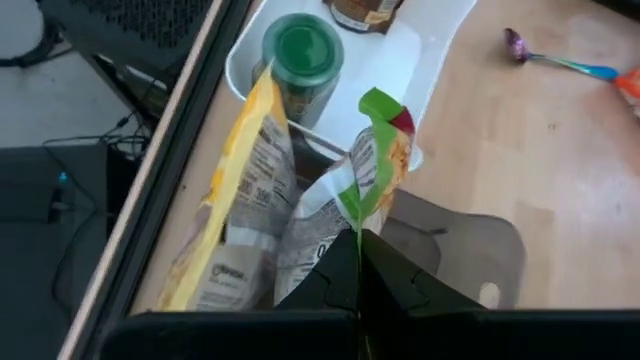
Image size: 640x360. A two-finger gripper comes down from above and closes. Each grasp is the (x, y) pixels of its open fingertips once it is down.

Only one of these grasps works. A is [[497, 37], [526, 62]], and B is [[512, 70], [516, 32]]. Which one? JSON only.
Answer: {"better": "B", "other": "finger_hits_object"}

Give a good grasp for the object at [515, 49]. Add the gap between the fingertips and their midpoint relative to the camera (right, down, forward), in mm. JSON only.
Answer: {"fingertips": [[506, 24], [507, 74]], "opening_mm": 61, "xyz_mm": [197, -144, 344]}

